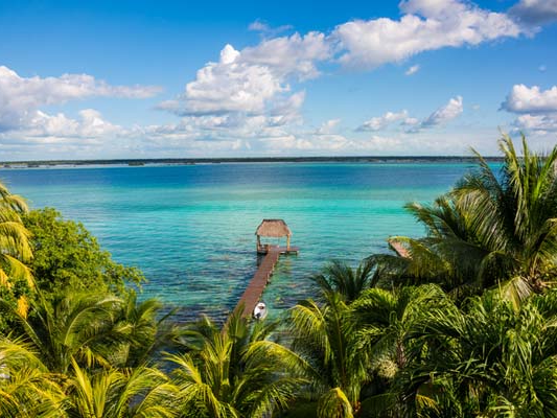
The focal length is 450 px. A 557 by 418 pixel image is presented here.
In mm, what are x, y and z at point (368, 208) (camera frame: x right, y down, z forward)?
(11190, -55, 55657)

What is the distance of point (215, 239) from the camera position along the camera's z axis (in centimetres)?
3768

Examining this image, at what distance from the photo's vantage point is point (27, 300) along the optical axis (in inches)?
436

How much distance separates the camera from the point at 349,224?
145ft

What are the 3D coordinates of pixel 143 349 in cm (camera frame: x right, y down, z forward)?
(-325, 339, 1072)

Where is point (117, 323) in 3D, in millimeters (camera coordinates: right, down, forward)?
(-3764, 2678, 10398)

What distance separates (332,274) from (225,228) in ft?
104

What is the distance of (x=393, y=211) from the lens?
5224 centimetres

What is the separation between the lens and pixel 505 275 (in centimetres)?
948

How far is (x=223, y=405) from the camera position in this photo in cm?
680

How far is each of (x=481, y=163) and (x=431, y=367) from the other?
571cm

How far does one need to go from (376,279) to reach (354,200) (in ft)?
180

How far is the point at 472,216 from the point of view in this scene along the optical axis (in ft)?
30.8

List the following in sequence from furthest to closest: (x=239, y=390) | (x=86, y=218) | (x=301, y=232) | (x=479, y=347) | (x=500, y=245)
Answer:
(x=86, y=218), (x=301, y=232), (x=500, y=245), (x=239, y=390), (x=479, y=347)

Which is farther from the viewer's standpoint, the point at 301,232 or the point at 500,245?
the point at 301,232

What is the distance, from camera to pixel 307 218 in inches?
1955

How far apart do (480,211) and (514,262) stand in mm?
1292

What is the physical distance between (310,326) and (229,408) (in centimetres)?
240

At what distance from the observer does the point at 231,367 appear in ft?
28.9

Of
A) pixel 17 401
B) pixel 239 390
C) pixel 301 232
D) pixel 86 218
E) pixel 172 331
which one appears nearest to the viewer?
pixel 17 401

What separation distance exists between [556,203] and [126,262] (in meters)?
26.6

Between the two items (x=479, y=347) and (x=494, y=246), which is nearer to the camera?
(x=479, y=347)

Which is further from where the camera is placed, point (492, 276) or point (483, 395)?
point (492, 276)
